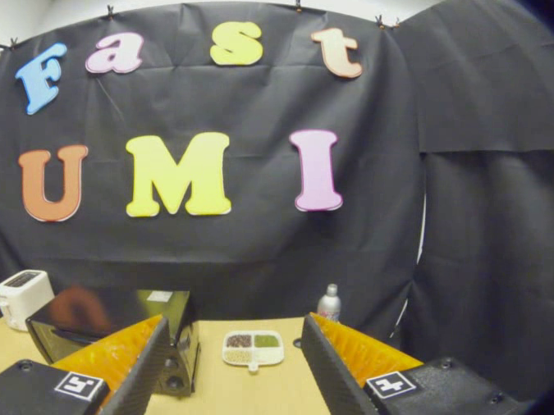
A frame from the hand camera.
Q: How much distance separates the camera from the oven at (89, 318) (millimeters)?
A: 389
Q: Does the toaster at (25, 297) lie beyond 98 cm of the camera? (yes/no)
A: No
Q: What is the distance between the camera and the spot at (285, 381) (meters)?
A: 0.486
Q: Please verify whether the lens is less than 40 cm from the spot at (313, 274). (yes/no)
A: No
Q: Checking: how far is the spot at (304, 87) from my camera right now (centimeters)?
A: 89.3
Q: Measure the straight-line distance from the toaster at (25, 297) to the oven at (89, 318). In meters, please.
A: 0.423
